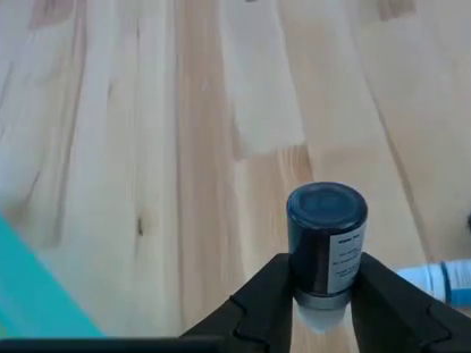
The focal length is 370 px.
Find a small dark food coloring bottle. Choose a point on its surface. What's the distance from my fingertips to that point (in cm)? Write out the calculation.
Where the fingertips would meet: at (324, 272), depth ≈ 11.0 cm
Small dark food coloring bottle: at (325, 237), depth ≈ 8.2 cm
Ahead = object depth - fingertip depth = 8.2 - 11.0 = -2.8 cm
Right of the fingertips ≈ -0.2 cm
Down from the fingertips ≈ -1.2 cm
Straight-line distance = √(ahead² + right² + down²) = √((-2.8)² + (-0.2)² + (-1.2)²) = 3.1 cm
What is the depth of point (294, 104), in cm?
22.3
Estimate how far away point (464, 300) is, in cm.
14.7
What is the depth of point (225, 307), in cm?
7.2
